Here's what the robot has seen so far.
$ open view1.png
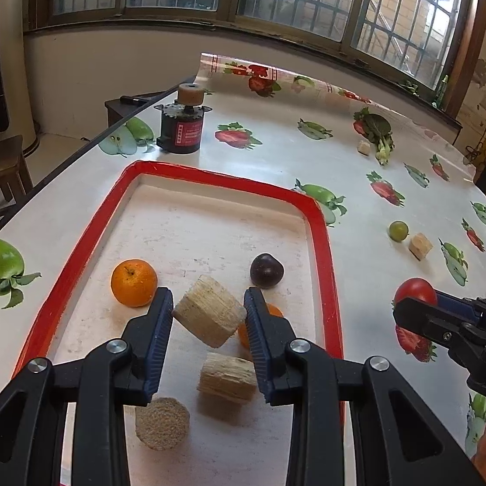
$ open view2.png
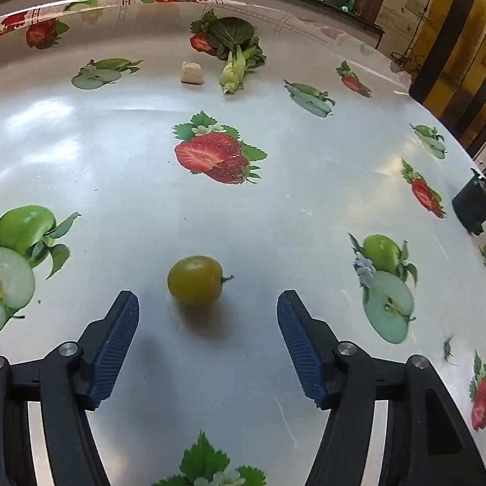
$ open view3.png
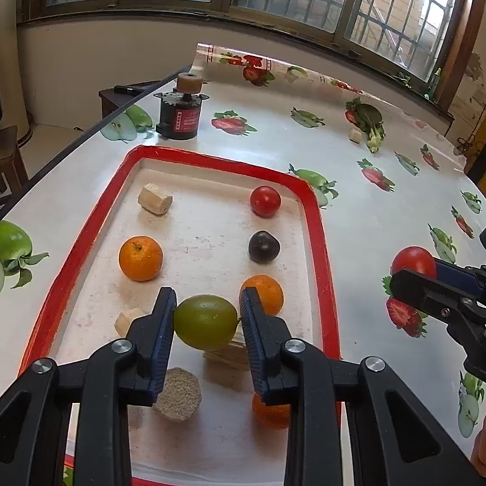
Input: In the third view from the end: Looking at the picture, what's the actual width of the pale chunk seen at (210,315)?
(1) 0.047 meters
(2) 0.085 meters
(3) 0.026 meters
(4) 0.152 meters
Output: (3) 0.026 meters
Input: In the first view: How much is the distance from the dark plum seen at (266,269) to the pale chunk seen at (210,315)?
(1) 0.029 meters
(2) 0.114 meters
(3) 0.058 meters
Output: (2) 0.114 meters
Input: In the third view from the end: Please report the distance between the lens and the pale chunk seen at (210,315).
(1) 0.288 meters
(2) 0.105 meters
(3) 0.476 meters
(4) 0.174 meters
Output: (2) 0.105 meters
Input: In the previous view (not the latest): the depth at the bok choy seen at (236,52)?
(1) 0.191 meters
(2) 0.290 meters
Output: (2) 0.290 meters
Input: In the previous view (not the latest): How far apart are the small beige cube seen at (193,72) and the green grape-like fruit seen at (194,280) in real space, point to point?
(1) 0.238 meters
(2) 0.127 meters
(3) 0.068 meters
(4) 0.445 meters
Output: (1) 0.238 meters
